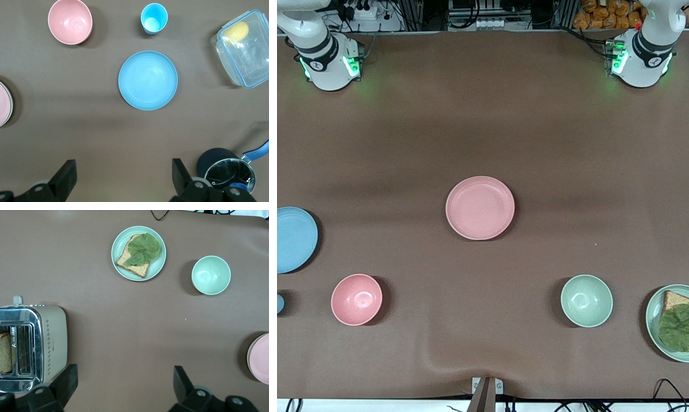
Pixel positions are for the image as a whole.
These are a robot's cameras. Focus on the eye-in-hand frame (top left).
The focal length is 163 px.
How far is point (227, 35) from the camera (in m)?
0.476
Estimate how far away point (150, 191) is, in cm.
63.7
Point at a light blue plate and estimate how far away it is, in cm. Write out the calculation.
Pixel: (148, 79)
Edge pixels: (118, 80), (178, 80)
Apparent size = 178 − 118 = 60 px
True size ≈ 20.4 cm
Depth = focal length × true size / apparent size = 163 × 20.4 / 60 = 55.4 cm
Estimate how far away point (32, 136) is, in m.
0.606
